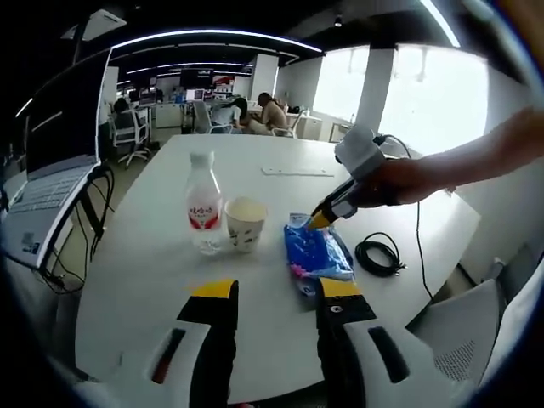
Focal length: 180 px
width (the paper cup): 56 millimetres
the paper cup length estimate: 89 millimetres
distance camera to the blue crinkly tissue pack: 298 millimetres
